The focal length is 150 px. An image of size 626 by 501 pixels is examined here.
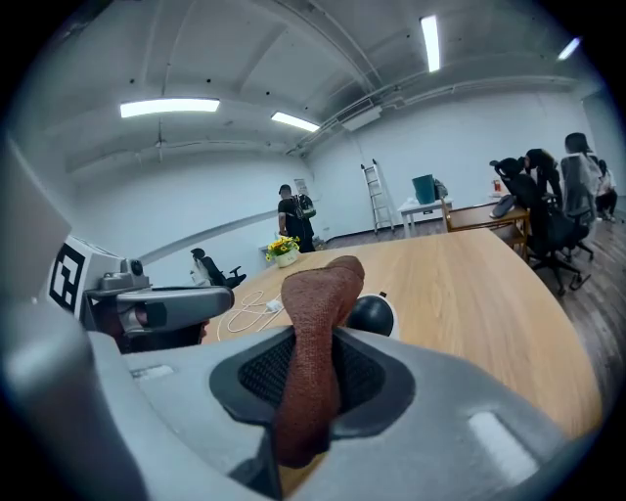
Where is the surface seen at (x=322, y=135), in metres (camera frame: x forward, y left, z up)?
(3.603, -0.222, 3.334)

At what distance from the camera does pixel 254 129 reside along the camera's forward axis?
255.8cm

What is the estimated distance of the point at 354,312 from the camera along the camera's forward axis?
0.16 metres

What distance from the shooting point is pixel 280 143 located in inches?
125.52

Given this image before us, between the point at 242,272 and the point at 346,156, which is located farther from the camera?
the point at 346,156

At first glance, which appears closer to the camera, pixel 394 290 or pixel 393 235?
pixel 394 290

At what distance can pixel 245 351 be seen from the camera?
6.0 centimetres

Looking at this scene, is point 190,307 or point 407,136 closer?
point 190,307

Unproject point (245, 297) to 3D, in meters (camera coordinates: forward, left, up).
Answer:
(0.606, 0.309, -0.206)

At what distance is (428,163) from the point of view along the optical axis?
2.52 meters

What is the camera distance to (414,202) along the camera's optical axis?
165.9cm

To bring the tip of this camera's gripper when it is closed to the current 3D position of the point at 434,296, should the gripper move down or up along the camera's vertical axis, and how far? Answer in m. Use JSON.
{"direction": "down", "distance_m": 0.040}

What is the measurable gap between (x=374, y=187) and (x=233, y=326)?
4089 mm

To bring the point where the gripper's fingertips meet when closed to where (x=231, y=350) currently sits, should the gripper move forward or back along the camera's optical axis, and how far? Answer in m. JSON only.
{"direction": "back", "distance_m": 0.049}

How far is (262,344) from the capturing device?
0.07 m

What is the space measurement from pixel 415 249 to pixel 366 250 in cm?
22.7

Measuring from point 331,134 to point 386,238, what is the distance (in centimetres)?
329.8

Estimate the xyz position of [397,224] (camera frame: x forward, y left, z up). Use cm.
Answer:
(347.9, -213.5, 69.5)

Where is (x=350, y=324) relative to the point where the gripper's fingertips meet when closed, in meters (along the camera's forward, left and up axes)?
(0.053, -0.049, -0.032)

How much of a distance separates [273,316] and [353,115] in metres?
4.00

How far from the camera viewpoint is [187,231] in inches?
82.10

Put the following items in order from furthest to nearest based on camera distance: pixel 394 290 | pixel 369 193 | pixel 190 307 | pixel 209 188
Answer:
1. pixel 369 193
2. pixel 209 188
3. pixel 394 290
4. pixel 190 307

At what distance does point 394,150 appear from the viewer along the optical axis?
287.0 centimetres

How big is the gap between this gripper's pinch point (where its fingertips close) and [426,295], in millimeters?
293

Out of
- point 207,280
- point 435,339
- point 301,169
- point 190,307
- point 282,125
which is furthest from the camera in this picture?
point 301,169

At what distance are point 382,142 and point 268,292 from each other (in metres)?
4.15

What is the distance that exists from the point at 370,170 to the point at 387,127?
117.9 centimetres
